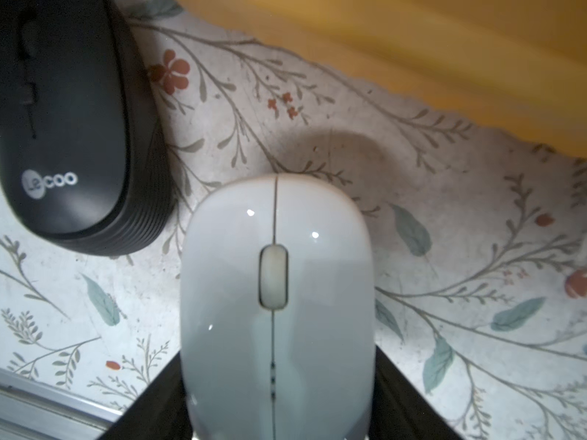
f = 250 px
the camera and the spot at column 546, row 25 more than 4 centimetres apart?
yes
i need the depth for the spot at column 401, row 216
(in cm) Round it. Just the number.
11
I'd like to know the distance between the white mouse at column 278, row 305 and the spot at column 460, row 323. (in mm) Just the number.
98
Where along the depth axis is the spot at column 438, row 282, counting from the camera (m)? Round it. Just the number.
0.11
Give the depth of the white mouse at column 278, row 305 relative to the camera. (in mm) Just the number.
71
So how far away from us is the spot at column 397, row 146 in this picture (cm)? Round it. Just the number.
10
